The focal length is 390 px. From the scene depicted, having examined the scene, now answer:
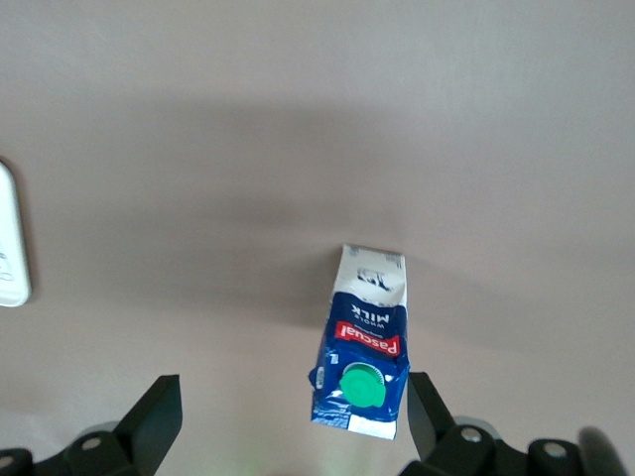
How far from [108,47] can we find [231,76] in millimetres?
140

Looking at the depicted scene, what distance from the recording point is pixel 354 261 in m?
0.431

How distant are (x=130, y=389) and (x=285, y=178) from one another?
42.7 cm

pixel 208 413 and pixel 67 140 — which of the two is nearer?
pixel 67 140

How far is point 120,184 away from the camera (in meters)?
0.471

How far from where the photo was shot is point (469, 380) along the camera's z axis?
20.23 inches

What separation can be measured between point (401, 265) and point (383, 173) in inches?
4.17

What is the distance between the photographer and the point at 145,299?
1.736 feet

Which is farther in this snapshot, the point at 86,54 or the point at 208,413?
the point at 208,413

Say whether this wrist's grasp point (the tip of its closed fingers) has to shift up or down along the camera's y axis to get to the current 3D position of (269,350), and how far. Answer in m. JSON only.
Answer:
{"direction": "down", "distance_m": 0.095}

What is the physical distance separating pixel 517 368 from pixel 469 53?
1.278 feet

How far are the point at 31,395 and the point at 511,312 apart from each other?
747 millimetres

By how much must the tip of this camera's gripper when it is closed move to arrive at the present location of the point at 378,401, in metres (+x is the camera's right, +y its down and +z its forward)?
(0.055, 0.062, 0.123)

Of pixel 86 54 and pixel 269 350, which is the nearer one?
pixel 86 54

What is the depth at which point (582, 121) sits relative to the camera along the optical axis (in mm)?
385

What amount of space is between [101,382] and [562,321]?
0.665 metres

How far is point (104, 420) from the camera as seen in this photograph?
2.063 ft

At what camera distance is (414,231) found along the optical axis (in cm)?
44.9

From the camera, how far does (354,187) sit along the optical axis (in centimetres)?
43.8

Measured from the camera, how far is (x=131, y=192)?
1.552 ft

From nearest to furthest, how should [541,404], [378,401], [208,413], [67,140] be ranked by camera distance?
1. [378,401]
2. [67,140]
3. [541,404]
4. [208,413]

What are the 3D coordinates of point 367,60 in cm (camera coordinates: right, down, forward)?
(4.8, -18.2, 38.8)

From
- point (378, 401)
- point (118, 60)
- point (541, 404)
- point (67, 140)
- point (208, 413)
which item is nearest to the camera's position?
point (378, 401)

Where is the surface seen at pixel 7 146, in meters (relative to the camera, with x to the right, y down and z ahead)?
(-0.386, -0.115, 0.470)

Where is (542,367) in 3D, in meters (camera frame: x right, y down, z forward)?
(0.288, 0.166, 0.494)

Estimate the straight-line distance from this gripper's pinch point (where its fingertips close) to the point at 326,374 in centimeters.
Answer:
14.4

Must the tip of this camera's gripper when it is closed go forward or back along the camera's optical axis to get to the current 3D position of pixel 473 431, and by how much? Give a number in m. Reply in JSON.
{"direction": "back", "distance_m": 0.060}
